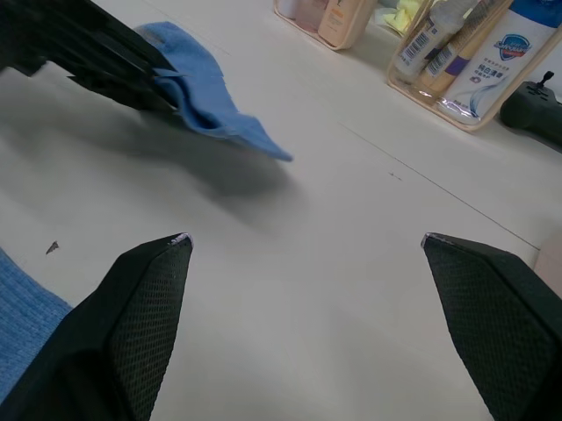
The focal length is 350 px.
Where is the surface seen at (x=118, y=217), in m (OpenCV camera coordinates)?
(-0.083, 0.003, 0.174)

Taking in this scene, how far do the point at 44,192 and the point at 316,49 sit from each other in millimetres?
321

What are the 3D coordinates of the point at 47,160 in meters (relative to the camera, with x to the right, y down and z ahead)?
(-0.127, -0.028, 0.185)

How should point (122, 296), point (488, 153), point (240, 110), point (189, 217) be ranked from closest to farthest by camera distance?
point (122, 296)
point (189, 217)
point (240, 110)
point (488, 153)

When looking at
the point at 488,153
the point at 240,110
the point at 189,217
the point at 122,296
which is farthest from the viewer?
the point at 488,153

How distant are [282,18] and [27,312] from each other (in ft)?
1.36

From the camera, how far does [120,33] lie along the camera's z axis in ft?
0.53

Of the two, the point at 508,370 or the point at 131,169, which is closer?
the point at 508,370

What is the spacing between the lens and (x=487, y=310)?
0.07 meters

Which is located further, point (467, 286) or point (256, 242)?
point (256, 242)

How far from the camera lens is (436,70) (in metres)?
0.35

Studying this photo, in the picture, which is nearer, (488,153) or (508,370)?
(508,370)

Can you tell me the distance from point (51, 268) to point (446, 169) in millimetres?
292

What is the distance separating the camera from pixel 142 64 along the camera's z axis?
0.537ft

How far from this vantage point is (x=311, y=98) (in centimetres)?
31.1

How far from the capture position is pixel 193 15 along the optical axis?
35.6cm

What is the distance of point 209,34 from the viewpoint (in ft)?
1.10

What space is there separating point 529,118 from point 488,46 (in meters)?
0.12

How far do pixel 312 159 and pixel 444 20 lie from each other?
202 mm

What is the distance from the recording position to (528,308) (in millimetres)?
61

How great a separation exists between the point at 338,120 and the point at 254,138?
0.451 feet

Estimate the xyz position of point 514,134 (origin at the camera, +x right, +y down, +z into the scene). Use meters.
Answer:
(0.269, -0.089, 0.390)

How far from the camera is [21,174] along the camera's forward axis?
0.17m
